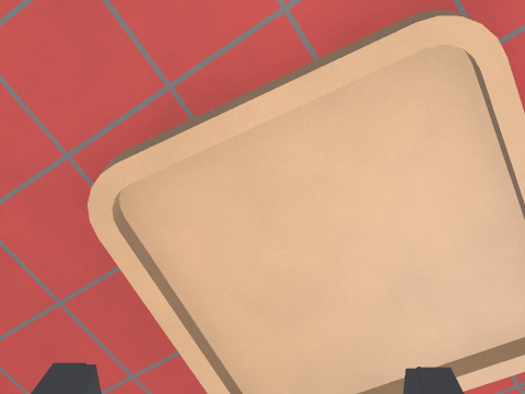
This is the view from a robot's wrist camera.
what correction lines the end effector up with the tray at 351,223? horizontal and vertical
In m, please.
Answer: Just 0.027 m right and 0.006 m up.
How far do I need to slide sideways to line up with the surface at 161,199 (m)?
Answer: Maybe 0.032 m left.
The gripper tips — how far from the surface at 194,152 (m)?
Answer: Looks like 0.066 m.
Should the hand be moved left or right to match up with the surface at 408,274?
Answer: I'd say right.
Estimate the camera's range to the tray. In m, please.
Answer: About 0.174 m.
